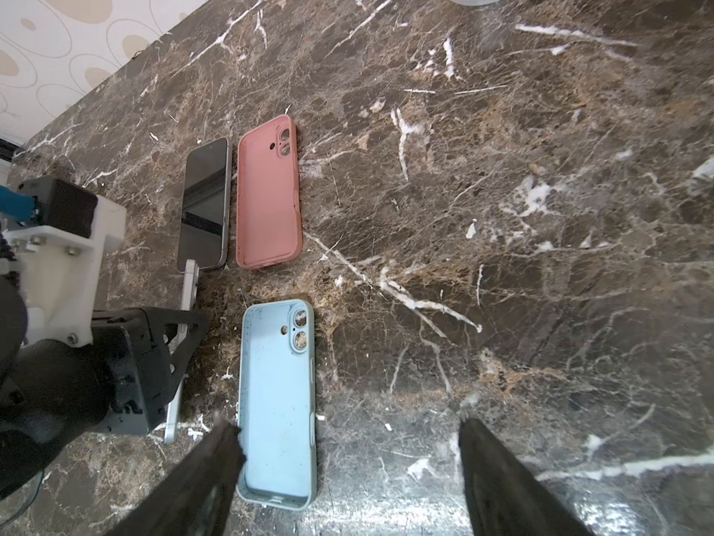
What's the depth of the point at (662, 211) in this frame? Reply in plain English.
The point at (662, 211) lies at roughly 0.188 meters from the camera.
How far away from the viewer does the point at (699, 229) sit? Reply in plain English.
From where the picture was taken, the point at (699, 229) is about 0.180 meters away.
How far is the point at (283, 137) away from the point at (205, 408)? Reply in plain English.
The Euclidean distance from the point at (283, 137) to the point at (205, 408) measures 0.271 meters.
How far does the camera sit from the point at (283, 137)? Reply in plain English.
The distance from the camera to the point at (283, 137) is 0.324 meters.
How far off is the point at (65, 276) from whoever took this picture? Reply in plain English.
The camera depth at the point at (65, 276) is 0.173 meters.
